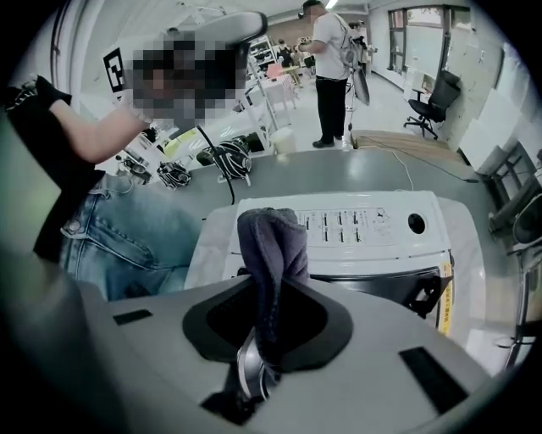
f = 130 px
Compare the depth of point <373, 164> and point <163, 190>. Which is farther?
point <163, 190>
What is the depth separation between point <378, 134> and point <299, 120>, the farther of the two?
about 0.78m
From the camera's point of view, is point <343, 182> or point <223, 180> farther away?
point <223, 180>
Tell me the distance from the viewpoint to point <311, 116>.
about 2.04m
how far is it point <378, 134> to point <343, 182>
about 1.22m
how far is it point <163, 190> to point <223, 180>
about 1.57m
